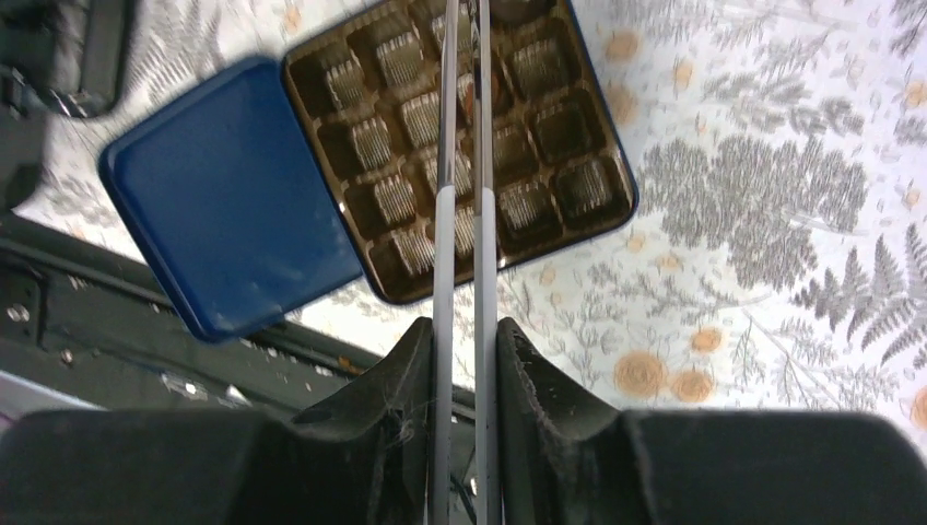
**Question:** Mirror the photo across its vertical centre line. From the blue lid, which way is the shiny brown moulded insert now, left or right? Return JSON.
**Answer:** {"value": "left"}

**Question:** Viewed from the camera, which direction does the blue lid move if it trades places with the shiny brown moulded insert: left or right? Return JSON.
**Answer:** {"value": "right"}

